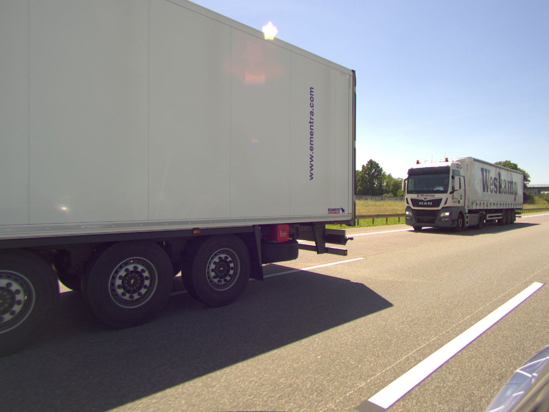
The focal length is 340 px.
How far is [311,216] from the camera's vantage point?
5.96 m

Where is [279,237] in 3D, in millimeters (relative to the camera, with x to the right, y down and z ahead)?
(75, 521, 5893)

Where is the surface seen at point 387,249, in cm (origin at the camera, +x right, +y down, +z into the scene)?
(358, 133, 1115)

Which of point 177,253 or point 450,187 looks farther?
point 450,187

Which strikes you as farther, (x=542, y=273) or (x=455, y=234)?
(x=455, y=234)

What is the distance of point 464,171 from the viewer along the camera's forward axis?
62.4ft

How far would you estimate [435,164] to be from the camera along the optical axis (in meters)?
18.8

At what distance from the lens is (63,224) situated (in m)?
3.39

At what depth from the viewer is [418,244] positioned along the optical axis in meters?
12.3

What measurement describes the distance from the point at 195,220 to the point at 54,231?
62.8 inches

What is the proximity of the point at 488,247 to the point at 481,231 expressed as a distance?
7.30m

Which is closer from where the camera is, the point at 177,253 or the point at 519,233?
the point at 177,253

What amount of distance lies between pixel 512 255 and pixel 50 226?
11.3 metres

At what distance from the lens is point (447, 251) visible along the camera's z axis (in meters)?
10.7

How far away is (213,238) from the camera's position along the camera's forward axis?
4925mm

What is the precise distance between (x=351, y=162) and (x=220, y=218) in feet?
10.4

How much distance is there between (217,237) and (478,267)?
256 inches

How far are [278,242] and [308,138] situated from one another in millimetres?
1797

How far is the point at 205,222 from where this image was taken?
179 inches

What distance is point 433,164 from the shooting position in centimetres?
1898

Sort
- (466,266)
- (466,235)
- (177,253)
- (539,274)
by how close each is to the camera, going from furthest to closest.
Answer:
(466,235), (466,266), (539,274), (177,253)

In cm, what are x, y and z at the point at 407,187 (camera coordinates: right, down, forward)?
(754, -99, 1989)

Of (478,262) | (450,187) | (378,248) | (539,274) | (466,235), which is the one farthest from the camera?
(450,187)
